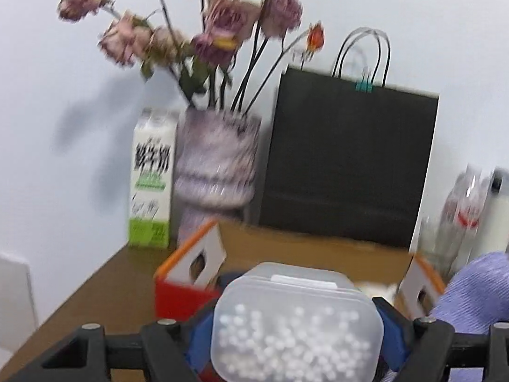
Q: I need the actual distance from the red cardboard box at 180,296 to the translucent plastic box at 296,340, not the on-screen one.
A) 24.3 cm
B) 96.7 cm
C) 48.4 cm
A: A) 24.3 cm
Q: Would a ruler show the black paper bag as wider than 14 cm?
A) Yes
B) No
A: A) Yes
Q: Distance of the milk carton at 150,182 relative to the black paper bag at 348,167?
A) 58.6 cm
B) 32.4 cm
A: B) 32.4 cm
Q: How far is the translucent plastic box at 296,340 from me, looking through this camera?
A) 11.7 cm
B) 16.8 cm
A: A) 11.7 cm
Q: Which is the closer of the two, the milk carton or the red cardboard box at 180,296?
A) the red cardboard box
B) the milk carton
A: A) the red cardboard box
